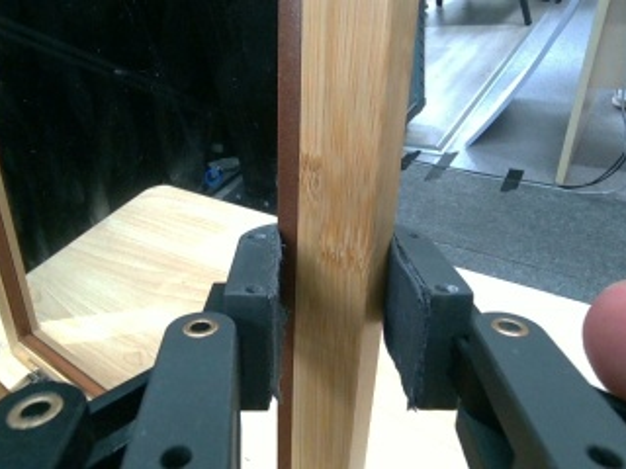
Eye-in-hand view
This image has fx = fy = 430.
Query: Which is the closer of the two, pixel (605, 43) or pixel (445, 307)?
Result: It looks like pixel (445, 307) is nearer.
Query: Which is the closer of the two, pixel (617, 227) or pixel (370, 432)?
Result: It looks like pixel (370, 432) is nearer.
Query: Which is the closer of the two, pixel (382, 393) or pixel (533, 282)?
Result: It looks like pixel (382, 393) is nearer.
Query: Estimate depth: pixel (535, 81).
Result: About 203 cm from the camera.
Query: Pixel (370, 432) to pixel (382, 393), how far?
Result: 3 cm
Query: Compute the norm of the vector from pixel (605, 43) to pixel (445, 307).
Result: ~140 cm
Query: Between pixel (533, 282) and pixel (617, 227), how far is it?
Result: Straight line: 34 cm.
